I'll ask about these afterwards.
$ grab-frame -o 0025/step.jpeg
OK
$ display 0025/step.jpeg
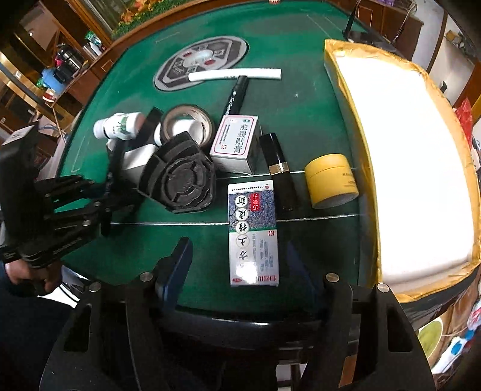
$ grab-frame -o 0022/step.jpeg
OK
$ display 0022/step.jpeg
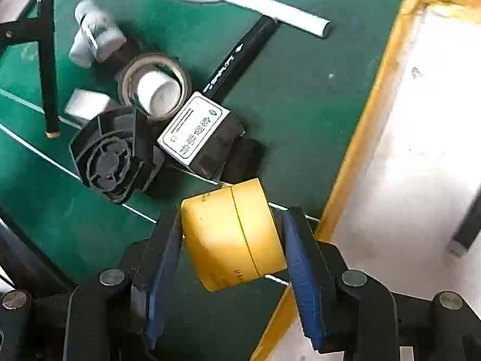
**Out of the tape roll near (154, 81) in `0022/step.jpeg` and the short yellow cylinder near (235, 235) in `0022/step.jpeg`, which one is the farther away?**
tape roll

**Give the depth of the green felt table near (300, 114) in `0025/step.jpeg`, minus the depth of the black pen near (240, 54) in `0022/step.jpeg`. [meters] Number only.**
-0.074

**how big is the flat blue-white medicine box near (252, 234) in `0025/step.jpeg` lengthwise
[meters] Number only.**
0.074

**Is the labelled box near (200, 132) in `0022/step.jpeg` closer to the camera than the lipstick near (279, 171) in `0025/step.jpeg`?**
no

